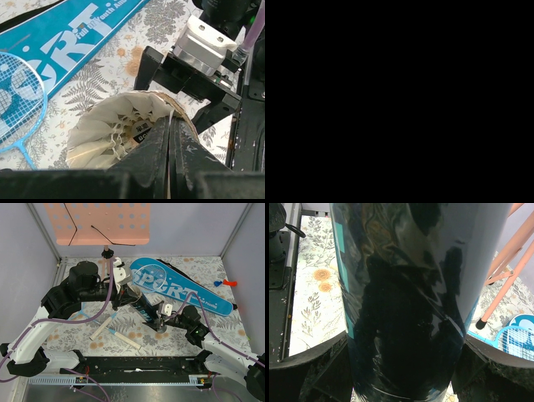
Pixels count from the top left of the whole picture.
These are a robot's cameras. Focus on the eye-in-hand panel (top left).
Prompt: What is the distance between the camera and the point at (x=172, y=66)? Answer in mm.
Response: 303 mm

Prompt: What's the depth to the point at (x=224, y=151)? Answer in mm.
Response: 534 mm

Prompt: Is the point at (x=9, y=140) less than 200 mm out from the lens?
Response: No

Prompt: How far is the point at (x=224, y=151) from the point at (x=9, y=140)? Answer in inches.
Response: 17.2 in

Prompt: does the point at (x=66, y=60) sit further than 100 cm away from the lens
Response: No

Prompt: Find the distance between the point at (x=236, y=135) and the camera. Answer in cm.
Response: 54.3 cm

